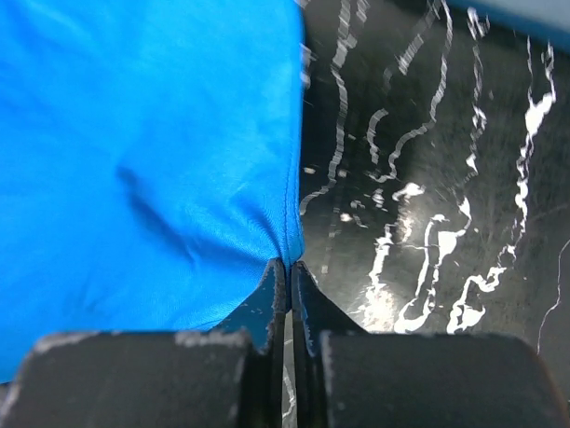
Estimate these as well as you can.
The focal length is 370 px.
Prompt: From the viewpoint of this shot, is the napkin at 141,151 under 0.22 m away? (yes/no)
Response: no

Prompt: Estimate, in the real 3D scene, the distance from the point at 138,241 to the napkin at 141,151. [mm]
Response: Estimated: 73 mm.

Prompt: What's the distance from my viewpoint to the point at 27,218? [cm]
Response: It's about 29.7 cm away.

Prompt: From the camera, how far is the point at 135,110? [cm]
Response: Maybe 29.3 cm.

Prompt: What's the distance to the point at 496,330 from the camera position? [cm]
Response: Estimated at 27.5 cm.

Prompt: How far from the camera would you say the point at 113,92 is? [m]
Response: 0.292 m, roughly.

